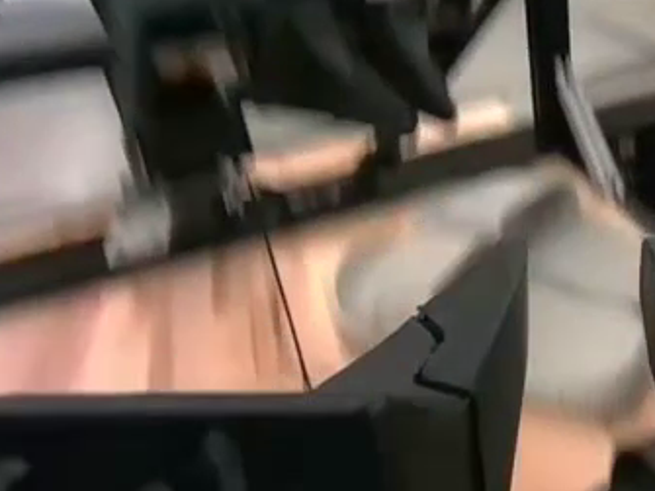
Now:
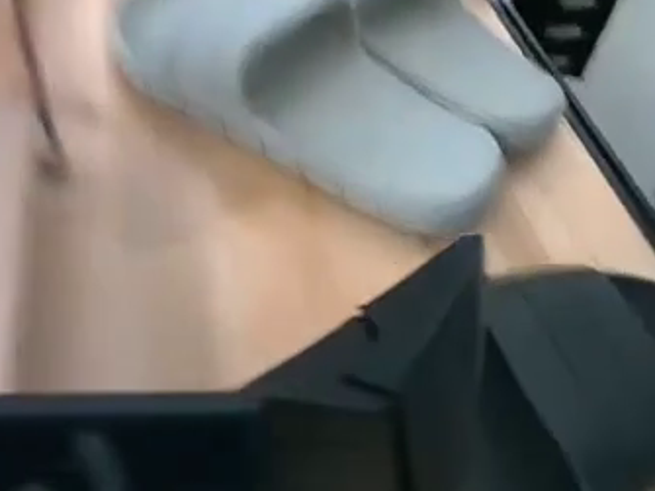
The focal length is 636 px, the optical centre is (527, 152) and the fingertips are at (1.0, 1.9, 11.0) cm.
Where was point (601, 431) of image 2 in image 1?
out of view
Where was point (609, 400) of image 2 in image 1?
out of view
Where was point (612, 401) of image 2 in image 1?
out of view
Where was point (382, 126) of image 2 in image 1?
[542, 327]
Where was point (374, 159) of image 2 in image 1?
[539, 356]
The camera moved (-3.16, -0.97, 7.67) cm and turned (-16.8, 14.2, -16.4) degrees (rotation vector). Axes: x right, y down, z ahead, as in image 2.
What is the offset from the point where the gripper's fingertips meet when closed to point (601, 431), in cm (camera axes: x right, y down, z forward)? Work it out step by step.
In image 1: out of view, so can't triangulate
Depth by eye ≈ 23.7 cm
Right of the camera = (x - centre x) · depth / focal length = (601 - 527) · 23.7 / 636 = 2.8 cm
Down from the camera = (y - centre y) · depth / focal length = (431 - 152) · 23.7 / 636 = 10.4 cm
From the fingertips = (right, down, depth) - fingertips = (2.8, 10.4, 23.7) - (1.0, 1.9, 11.0) = (1.8, 8.5, 12.7) cm
If I closed now, would that point be between the fingertips? no
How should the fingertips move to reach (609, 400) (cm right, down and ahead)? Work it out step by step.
In image 1: out of view, so can't triangulate
Depth by eye ≈ 25.1 cm
Right of the camera = (x - centre x) · depth / focal length = (609 - 527) · 25.1 / 636 = 3.2 cm
Down from the camera = (y - centre y) · depth / focal length = (400 - 152) · 25.1 / 636 = 9.8 cm
From the fingertips = (right, down, depth) - fingertips = (3.2, 9.8, 25.1) - (1.0, 1.9, 11.0) = (2.2, 7.9, 14.1) cm
If I closed now, would that point be between the fingertips? no
